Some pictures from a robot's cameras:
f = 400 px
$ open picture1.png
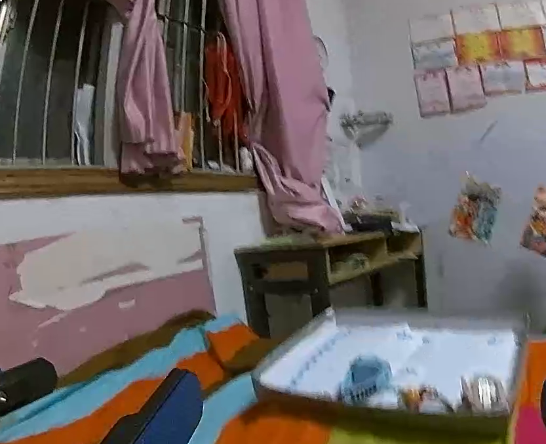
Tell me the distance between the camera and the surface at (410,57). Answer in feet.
7.5
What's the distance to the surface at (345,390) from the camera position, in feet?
1.5
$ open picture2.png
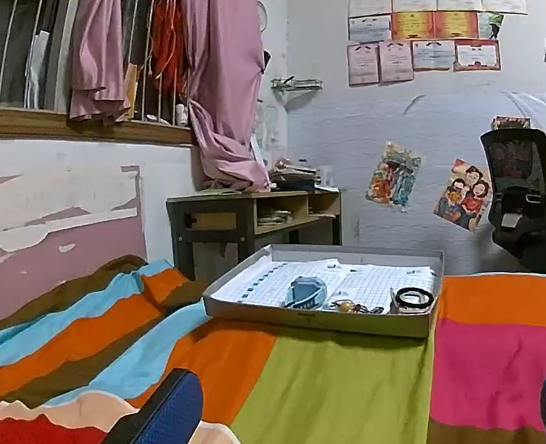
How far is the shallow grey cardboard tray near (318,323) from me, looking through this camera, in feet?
1.7
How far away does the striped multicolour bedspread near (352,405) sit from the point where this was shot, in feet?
1.3
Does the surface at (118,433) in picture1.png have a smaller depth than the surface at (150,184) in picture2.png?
yes
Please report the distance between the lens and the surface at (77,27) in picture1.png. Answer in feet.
3.6
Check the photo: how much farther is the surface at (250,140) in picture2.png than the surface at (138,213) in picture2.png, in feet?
1.5
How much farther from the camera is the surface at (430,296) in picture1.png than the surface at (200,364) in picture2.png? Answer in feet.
5.7
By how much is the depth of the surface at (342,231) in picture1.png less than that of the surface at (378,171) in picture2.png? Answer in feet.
2.4
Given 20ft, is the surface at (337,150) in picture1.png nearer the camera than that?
yes
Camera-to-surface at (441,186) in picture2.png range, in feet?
7.3
